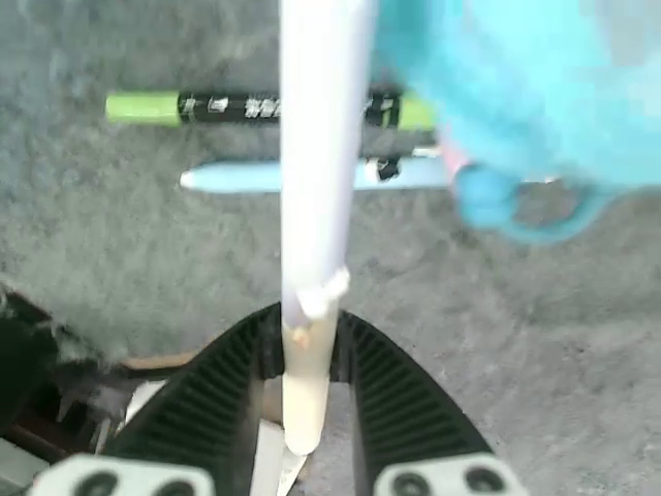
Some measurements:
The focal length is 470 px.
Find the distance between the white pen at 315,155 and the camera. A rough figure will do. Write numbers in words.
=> Nine centimetres.
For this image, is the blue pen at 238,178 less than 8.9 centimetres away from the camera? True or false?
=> False.
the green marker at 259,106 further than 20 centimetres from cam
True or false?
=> False.
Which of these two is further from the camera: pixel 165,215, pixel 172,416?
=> Pixel 165,215.
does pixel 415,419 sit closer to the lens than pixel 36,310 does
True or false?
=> True.
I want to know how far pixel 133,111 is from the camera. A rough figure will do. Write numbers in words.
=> Seventeen centimetres.
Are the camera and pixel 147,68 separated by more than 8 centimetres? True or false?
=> True.
